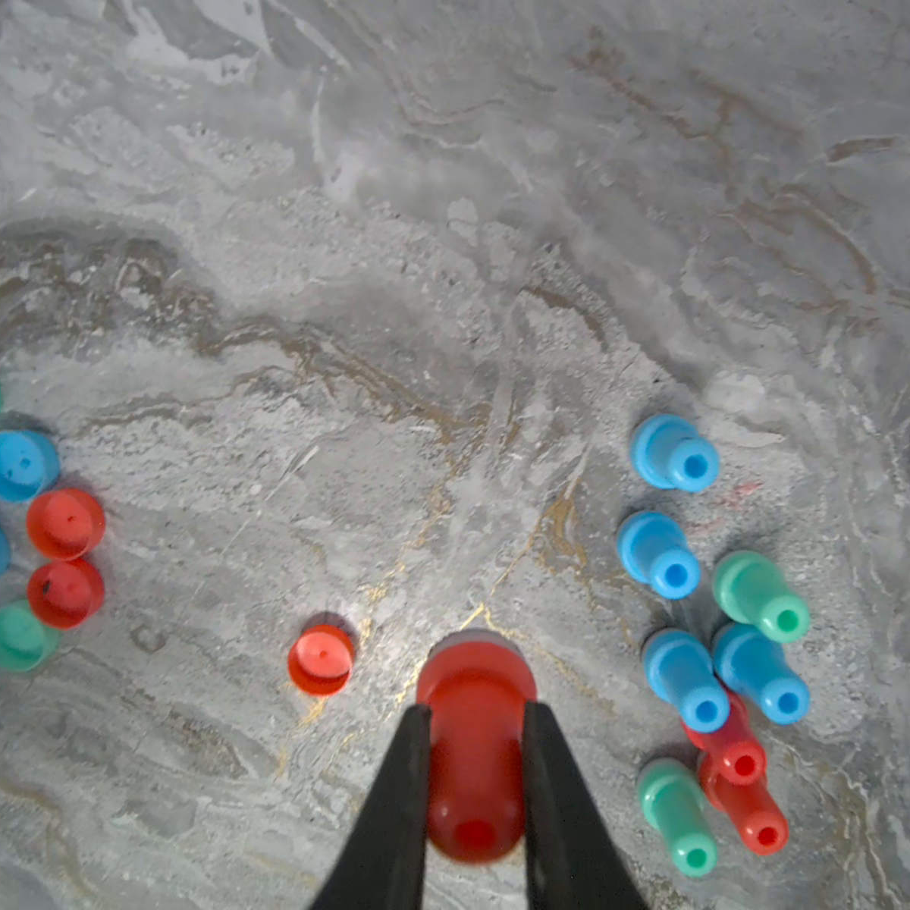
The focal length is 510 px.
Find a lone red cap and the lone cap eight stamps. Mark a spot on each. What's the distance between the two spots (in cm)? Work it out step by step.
Lone red cap: at (320, 661), depth ≈ 21.4 cm
Lone cap eight stamps: at (688, 676), depth ≈ 18.9 cm
Gap across the image ≈ 14.4 cm
Depth gap = 21.4 - 18.9 = 2.5 cm
Total distance = √(gap across the image² + depth gap²) = √(14.4² + 2.5²) = 14.6 cm
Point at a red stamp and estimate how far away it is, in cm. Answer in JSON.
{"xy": [475, 779], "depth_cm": 7.9}
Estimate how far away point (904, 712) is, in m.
0.222
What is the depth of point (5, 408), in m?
0.201
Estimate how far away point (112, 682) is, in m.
0.216
